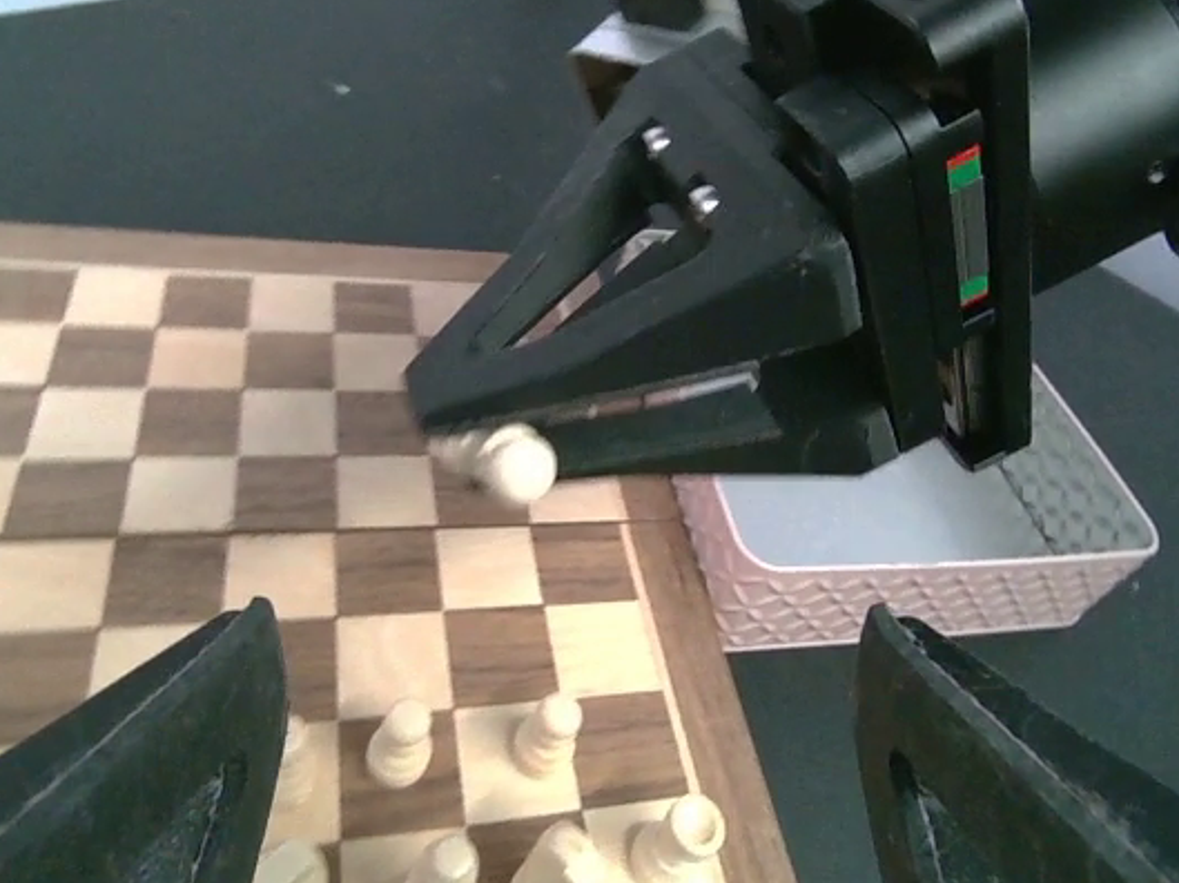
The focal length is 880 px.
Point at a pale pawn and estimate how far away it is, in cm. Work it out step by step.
Pixel: (397, 752)
Edge pixels: (368, 744), (431, 744)
Apparent span = 431 - 368 = 63 px
Actual span ≈ 1.5 cm
Depth = focal length · actual span / apparent span = 880 · 1.5 / 63 = 21.0 cm
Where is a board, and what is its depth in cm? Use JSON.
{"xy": [105, 455], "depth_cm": 26.4}
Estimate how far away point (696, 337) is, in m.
0.132
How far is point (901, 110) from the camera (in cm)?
11.1
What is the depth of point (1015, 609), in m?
0.313
